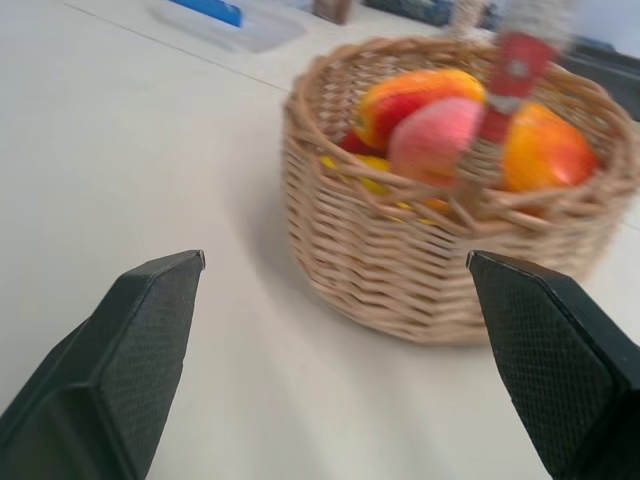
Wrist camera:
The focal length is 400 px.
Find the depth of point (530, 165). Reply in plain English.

Depth: 0.187 metres.

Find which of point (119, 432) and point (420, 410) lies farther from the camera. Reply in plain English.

Point (420, 410) is more distant.

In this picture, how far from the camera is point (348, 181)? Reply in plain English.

It's 0.159 metres away.

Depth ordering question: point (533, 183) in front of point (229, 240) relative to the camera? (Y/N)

Y

